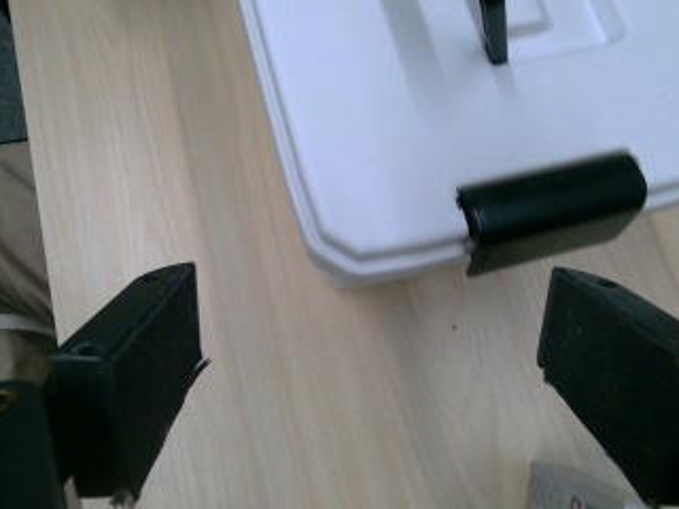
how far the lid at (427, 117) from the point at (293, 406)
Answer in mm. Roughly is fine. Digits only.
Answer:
195
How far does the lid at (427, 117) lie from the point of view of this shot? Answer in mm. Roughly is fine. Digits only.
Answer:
166
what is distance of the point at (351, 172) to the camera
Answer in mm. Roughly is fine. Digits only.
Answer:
160
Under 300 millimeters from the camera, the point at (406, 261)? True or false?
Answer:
True.
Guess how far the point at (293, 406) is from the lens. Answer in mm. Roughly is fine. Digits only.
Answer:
284
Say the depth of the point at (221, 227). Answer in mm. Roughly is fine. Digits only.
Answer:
303
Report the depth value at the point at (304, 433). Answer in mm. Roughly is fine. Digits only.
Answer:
282
